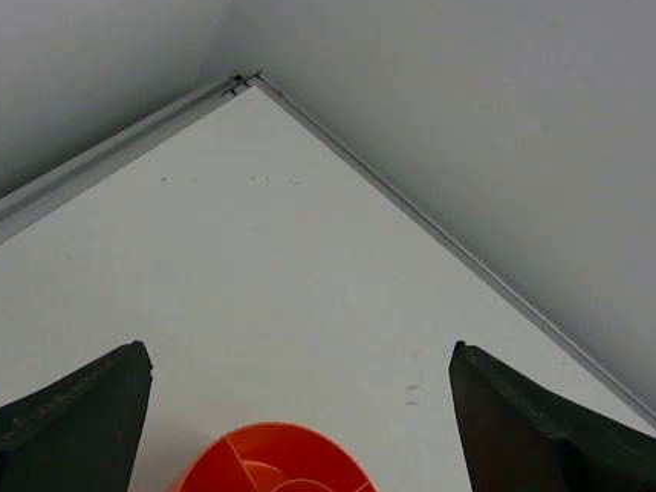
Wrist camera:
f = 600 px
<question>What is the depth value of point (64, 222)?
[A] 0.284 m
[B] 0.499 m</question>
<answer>B</answer>
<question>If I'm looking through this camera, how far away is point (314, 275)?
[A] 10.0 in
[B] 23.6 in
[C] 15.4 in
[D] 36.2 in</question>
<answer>B</answer>
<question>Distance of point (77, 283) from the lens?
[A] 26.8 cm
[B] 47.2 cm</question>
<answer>B</answer>
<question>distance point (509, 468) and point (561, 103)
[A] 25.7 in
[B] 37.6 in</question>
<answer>A</answer>
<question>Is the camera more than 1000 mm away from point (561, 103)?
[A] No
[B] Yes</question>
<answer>A</answer>
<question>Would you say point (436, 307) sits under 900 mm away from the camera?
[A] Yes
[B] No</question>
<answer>A</answer>
